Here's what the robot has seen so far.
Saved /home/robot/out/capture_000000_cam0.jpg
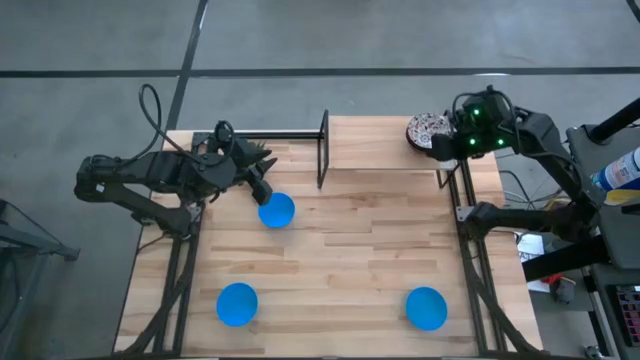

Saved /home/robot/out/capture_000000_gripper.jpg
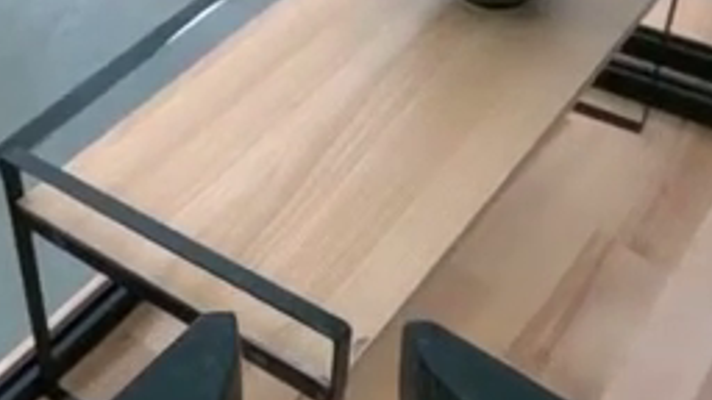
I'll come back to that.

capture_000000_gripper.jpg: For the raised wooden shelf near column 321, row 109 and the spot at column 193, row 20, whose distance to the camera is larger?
The spot at column 193, row 20

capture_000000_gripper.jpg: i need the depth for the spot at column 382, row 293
41.8 centimeters

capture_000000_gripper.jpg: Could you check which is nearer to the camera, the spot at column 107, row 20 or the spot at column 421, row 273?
The spot at column 421, row 273

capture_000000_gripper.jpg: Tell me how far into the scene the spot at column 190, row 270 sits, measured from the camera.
40.2 centimeters

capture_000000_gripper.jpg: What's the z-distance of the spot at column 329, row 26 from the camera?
55.6 centimeters

